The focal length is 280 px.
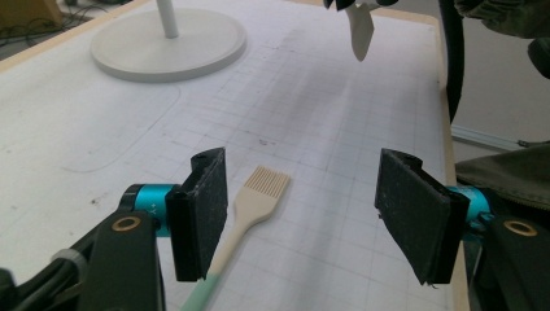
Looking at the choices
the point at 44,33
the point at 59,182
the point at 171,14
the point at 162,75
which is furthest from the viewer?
the point at 44,33

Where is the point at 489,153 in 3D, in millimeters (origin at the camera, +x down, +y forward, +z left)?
(-6, 1082, -831)

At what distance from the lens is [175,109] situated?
298mm

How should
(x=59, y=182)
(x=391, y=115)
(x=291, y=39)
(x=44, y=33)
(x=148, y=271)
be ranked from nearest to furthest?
(x=148, y=271) < (x=59, y=182) < (x=391, y=115) < (x=291, y=39) < (x=44, y=33)

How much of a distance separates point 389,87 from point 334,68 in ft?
0.245

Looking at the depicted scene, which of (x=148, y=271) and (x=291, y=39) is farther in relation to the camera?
(x=291, y=39)

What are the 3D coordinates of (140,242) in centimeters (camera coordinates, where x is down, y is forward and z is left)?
(1.9, 6.1, 2.9)

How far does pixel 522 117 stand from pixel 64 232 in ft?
4.876

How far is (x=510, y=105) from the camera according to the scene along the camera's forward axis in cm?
110.4

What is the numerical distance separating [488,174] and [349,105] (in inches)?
8.57

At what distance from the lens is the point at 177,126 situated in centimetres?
28.0

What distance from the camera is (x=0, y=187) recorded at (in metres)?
0.224

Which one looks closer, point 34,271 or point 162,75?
point 34,271

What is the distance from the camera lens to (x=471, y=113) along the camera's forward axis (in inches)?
45.52

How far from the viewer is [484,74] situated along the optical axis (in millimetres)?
1033

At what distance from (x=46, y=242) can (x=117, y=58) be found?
23.8 cm

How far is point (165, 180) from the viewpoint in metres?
0.232

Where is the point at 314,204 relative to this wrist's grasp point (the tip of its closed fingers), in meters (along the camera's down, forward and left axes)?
(0.031, 0.107, -0.021)

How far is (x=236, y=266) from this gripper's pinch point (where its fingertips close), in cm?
10.3

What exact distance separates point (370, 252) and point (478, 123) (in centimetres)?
127.4

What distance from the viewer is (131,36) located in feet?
1.266

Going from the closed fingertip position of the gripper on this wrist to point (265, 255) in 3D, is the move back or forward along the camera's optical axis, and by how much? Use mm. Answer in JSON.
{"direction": "forward", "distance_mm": 77}

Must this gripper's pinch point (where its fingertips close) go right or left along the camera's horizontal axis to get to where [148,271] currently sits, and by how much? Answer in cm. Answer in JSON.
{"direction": "left", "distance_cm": 3.4}

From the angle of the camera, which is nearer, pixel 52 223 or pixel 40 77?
pixel 52 223

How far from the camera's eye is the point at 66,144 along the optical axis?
0.848 feet

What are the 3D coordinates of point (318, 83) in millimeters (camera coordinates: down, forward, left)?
(-86, 340, -52)

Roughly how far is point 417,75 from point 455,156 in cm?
88.0
